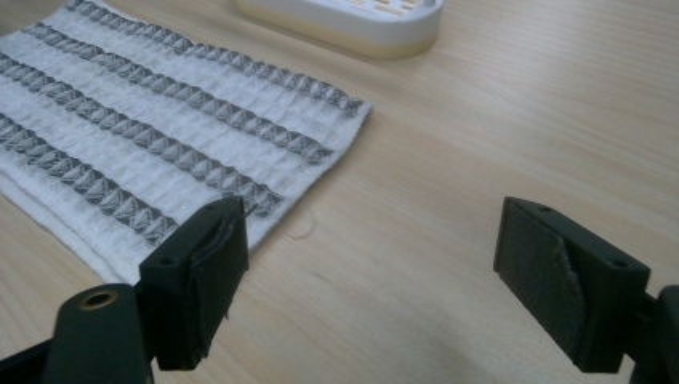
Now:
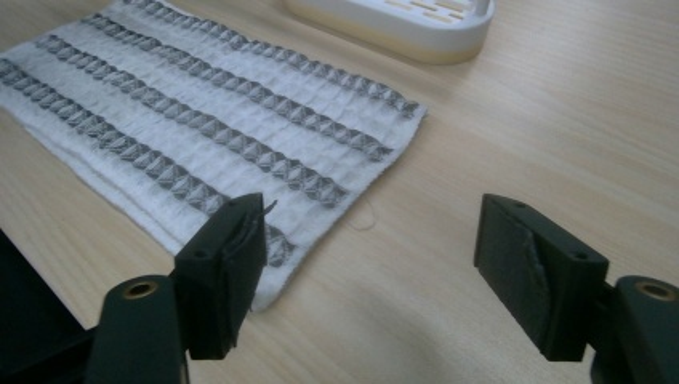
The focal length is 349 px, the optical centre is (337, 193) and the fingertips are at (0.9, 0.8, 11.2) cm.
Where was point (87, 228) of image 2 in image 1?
[8, 249]
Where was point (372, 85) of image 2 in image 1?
[314, 84]
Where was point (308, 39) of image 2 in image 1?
[256, 39]
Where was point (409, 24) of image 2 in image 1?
[358, 19]
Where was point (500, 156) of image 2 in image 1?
[450, 152]
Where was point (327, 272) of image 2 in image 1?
[259, 285]
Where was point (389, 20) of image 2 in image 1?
[339, 15]
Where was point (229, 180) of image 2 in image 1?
[161, 191]
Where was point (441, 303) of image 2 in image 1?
[377, 314]
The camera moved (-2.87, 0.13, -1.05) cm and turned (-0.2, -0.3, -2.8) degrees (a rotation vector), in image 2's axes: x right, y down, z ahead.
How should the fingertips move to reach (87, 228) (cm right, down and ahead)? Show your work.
Same point in image 1: (8, 249)
Lens distortion: small
Without the rotation = (8, 249) rotated by (0.2, 0.3, 2.8) degrees = (9, 231)
Parallax in x = 9 − 87 = -78 px
Pixels from centre = 9 − 337 = -328 px
Depth = (focal length × move right − pixels from centre × move ahead) ÷ parallax = (349 × (-2.87) − (-328) × (-1.05)) ÷ (-78) = (-1001.63 − 344.4) ÷ (-78) = -1346.03 ÷ (-78) = 17.3 cm
Right of the camera ≈ -12.6 cm
Down from the camera ≈ 1.7 cm
From the fingertips = (right, down, depth) − fingertips = (-12.6, 1.7, 17.3) − (0.9, 0.8, 11.2) = (-13.5, 0.9, 6.1) cm
If I closed now, would that point be between the fingertips? no
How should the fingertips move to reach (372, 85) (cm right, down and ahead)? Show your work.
Same point in image 1: (314, 84)
Lens distortion: small
Without the rotation = (314, 84) rotated by (0.2, 0.3, 2.8) degrees = (321, 82)
Parallax in x = 321 − 372 = -51 px
Pixels from centre = 321 − 337 = -16 px
Depth = (focal length × move right − pixels from centre × move ahead) ÷ parallax = (349 × (-2.87) − (-16) × (-1.05)) ÷ (-51) = (-1001.63 − 16.8) ÷ (-51) = -1018.43 ÷ (-51) = 20.0 cm
Right of the camera = (x − centre x) × depth ÷ focal length = (372 − 337) × 20.0 ÷ 349 = 2.0 cm
Down from the camera = (y − centre y) × depth ÷ focal length = (85 − 193) × 20.0 ÷ 349 = -6.2 cm
From the fingertips = (right, down, depth) − fingertips = (2.0, -6.2, 20.0) − (0.9, 0.8, 11.2) = (1.1, -7.0, 8.8) cm
If I closed now, would that point be between the fingertips? no
